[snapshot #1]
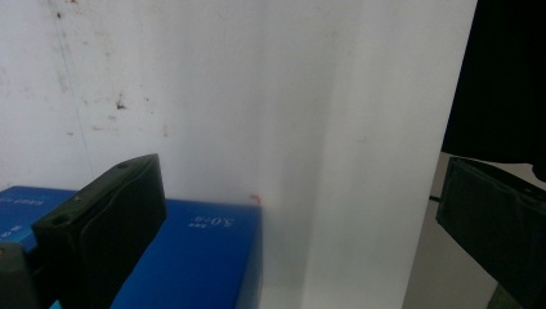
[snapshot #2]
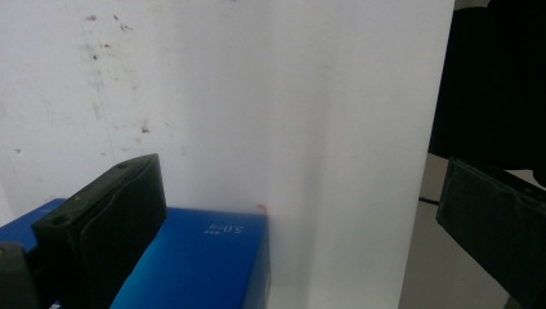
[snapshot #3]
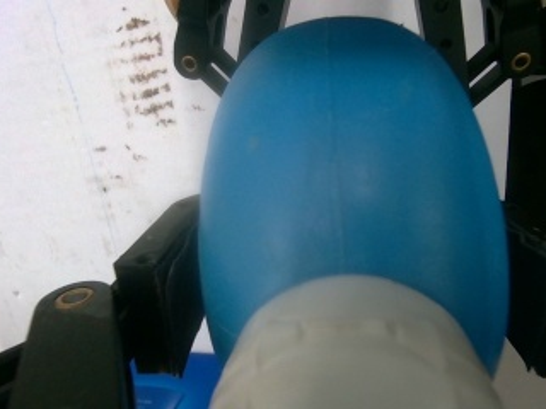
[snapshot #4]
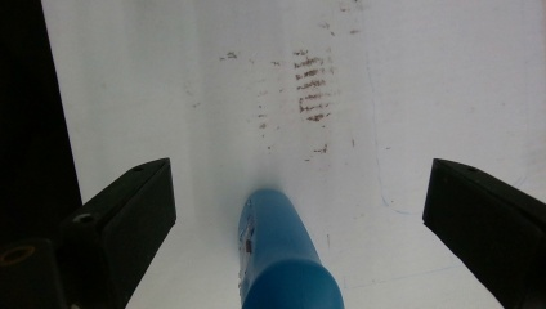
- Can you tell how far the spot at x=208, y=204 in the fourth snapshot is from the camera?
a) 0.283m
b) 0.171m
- a) 0.283m
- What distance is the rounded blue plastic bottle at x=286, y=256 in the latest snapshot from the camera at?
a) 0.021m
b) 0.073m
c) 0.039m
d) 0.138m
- d) 0.138m
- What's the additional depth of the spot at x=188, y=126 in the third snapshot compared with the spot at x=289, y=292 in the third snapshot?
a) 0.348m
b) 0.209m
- b) 0.209m
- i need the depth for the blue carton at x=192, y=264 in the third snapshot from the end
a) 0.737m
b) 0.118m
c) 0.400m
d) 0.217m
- d) 0.217m
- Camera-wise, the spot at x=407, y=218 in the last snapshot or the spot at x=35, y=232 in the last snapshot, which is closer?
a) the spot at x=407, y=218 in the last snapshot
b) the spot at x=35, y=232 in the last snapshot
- a) the spot at x=407, y=218 in the last snapshot
